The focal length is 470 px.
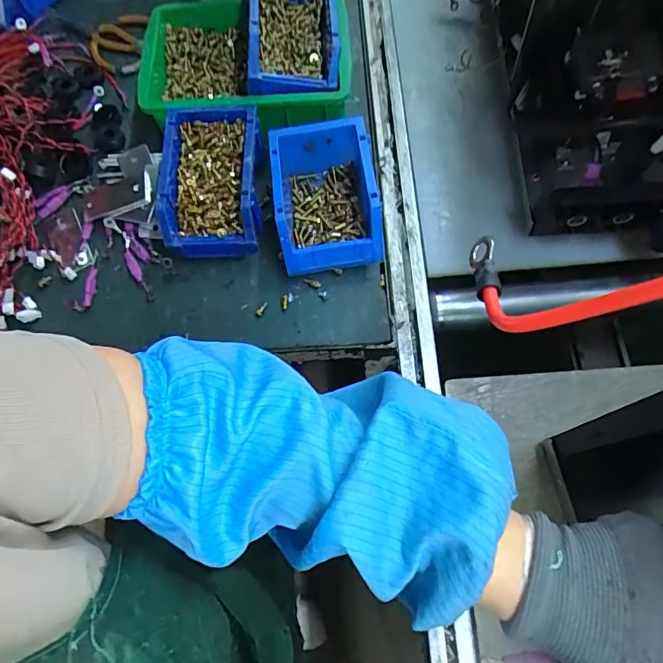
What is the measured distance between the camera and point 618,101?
0.487 m

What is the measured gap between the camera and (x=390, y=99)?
66.7 cm

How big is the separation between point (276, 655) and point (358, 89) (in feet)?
2.191

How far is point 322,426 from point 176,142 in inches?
16.96

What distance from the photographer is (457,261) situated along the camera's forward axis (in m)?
0.560

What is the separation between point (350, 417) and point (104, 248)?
0.431 metres

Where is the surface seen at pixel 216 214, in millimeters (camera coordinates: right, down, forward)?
(-127, -129, 524)

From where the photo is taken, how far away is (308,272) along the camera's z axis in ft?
1.707

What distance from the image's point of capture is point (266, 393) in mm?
259

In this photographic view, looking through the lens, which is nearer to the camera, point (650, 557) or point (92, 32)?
point (650, 557)

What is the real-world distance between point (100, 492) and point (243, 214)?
0.360 m

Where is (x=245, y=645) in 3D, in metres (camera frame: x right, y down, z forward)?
(-0.073, 0.266, 0.400)

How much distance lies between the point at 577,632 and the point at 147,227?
1.795 ft

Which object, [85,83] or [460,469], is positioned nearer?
[460,469]

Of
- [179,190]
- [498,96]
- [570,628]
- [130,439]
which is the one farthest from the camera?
[498,96]

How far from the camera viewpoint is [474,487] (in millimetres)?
238

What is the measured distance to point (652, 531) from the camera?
24.8 centimetres

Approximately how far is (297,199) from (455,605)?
0.456 metres

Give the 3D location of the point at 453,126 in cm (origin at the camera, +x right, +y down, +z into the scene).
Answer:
(16.4, -27.7, 63.8)

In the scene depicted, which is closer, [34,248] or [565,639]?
[565,639]

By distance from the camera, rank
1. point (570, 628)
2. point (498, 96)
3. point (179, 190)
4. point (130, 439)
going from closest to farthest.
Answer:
point (130, 439) < point (570, 628) < point (179, 190) < point (498, 96)

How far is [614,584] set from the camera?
0.233 metres

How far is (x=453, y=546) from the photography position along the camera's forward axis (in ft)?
0.785
